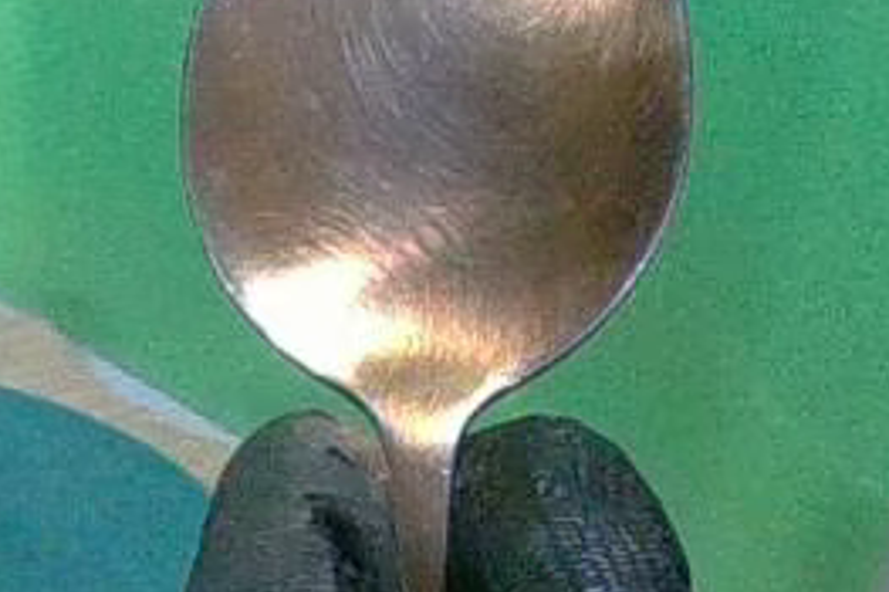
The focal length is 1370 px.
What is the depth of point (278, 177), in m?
0.112
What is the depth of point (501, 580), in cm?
8.0
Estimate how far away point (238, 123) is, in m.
0.113
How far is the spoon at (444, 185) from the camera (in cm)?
11.3
